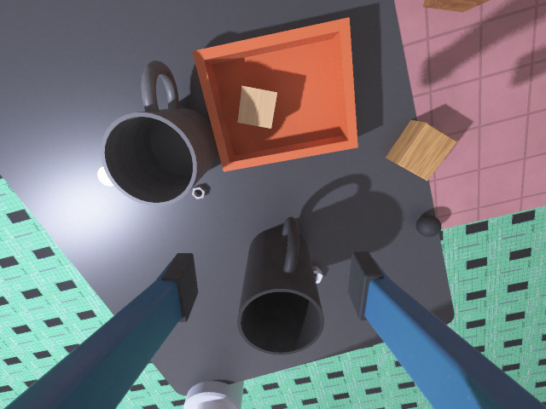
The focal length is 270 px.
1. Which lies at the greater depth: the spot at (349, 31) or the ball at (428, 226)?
the ball at (428, 226)
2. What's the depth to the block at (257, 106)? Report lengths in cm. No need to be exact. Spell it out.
twenty-four centimetres
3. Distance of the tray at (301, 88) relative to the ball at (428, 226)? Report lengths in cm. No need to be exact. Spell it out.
twenty centimetres
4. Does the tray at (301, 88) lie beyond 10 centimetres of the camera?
yes
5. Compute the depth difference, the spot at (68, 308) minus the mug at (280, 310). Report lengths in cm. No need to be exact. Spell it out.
eighty-eight centimetres
